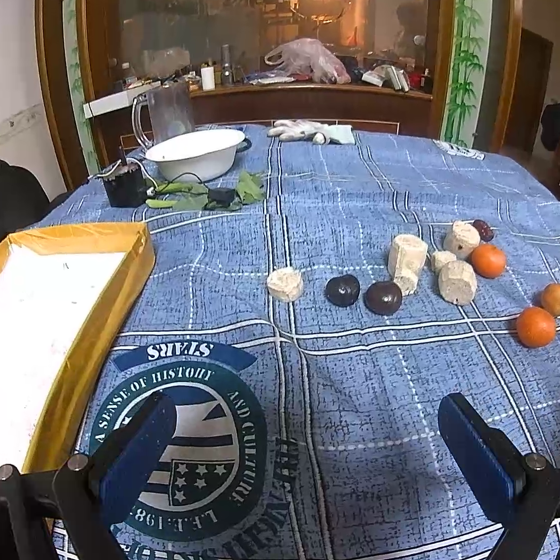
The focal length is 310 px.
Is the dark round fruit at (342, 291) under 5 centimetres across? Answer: Yes
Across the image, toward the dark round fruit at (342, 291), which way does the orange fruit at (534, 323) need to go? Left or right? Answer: left
